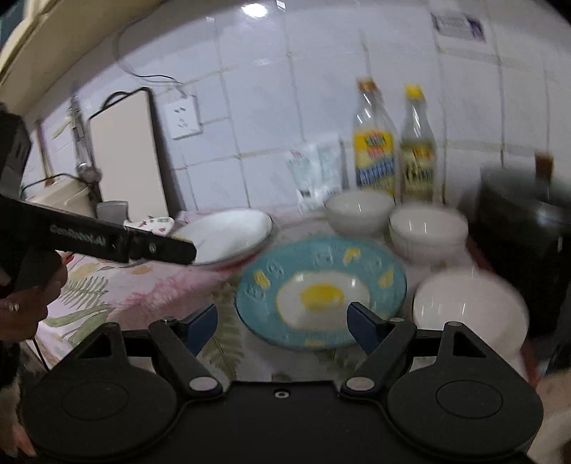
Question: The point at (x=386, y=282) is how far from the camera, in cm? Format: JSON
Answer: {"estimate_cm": 30.0}

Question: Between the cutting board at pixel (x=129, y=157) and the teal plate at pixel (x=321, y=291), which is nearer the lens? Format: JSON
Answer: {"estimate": "teal plate"}

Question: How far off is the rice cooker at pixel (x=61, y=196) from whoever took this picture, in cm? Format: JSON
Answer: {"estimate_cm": 55.6}

